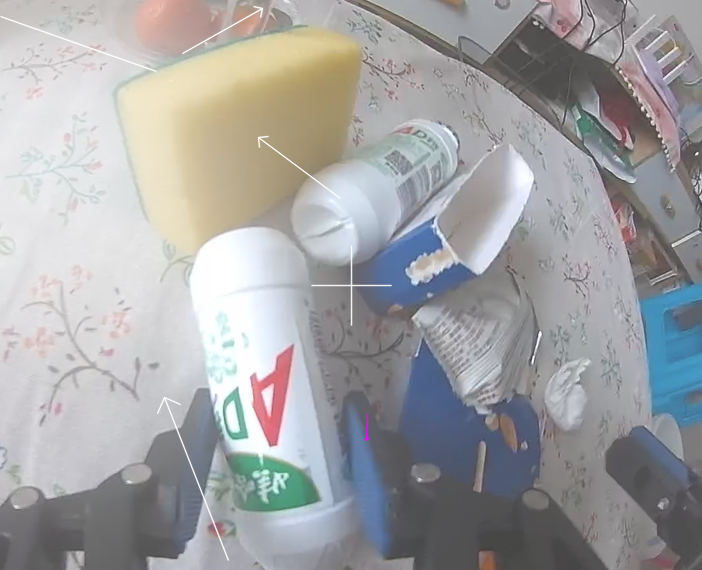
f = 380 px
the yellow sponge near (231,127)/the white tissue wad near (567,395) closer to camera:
The yellow sponge.
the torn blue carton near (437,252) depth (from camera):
12.0 cm.
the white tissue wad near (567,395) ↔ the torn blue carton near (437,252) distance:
14.1 cm.
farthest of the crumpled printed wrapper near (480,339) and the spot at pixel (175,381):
The crumpled printed wrapper near (480,339).
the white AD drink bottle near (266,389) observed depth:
9.4 cm.
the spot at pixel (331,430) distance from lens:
9.8 cm.
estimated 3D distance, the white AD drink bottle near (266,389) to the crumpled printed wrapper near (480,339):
9.1 cm.
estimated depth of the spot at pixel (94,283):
10.9 cm.
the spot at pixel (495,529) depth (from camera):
6.7 cm.
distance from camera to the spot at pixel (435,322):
14.4 cm.
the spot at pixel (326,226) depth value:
13.2 cm.
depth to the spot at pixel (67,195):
11.3 cm.
